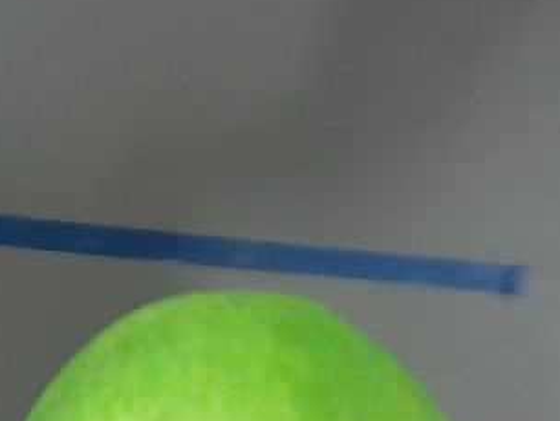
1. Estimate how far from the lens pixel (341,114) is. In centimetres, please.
26.8
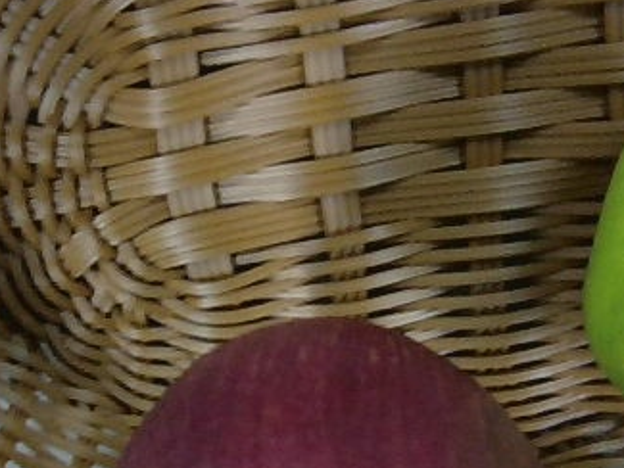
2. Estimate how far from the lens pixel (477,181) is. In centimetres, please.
21.0
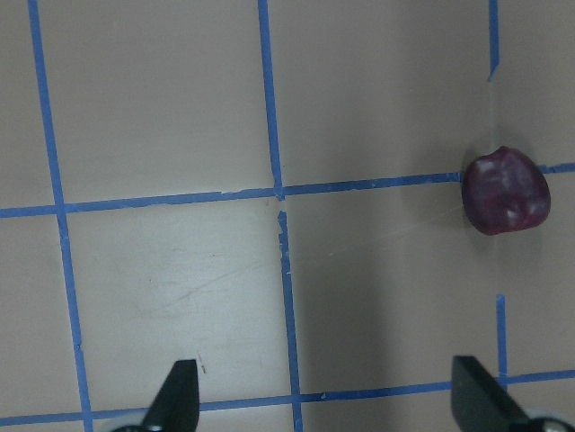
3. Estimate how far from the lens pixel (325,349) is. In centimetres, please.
47.3
